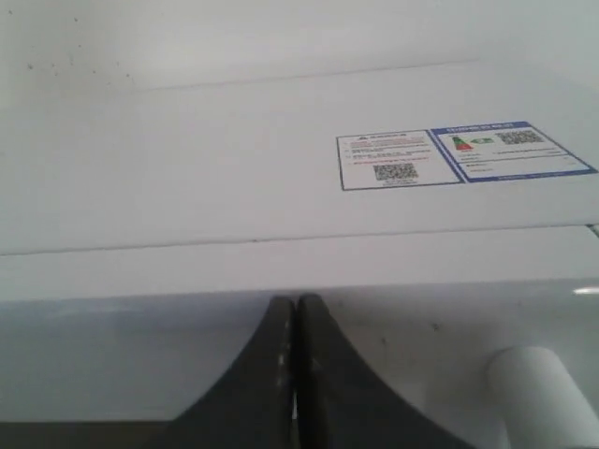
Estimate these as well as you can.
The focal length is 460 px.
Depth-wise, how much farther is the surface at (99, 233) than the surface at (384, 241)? Approx. 2.8 cm.
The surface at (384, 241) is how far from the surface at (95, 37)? Approx. 37.6 cm.
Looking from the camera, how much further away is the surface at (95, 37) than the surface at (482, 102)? Approx. 14.7 cm.
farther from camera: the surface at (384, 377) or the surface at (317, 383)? The surface at (384, 377).
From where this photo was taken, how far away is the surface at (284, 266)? Approx. 13.1 cm.
